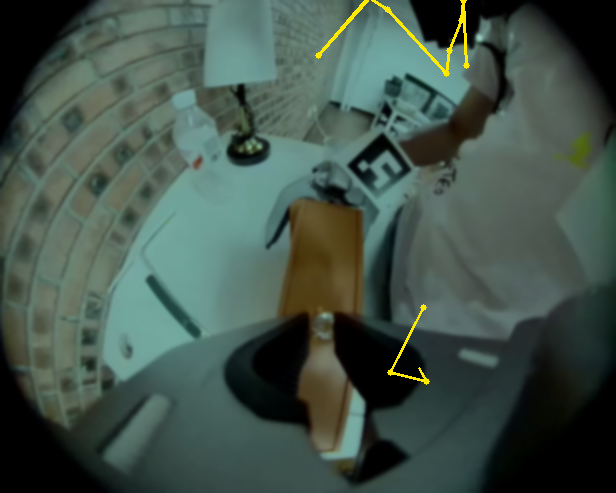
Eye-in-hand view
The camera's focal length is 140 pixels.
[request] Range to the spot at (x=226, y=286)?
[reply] About 0.212 meters from the camera.
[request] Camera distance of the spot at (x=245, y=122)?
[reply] That's 0.272 meters.
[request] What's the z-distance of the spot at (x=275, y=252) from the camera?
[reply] 0.249 meters or so.
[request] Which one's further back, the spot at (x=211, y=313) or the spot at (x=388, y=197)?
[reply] That would be the spot at (x=211, y=313).
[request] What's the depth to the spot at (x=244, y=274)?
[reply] It's 0.225 meters away.
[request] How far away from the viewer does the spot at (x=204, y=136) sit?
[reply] Roughly 0.152 meters.
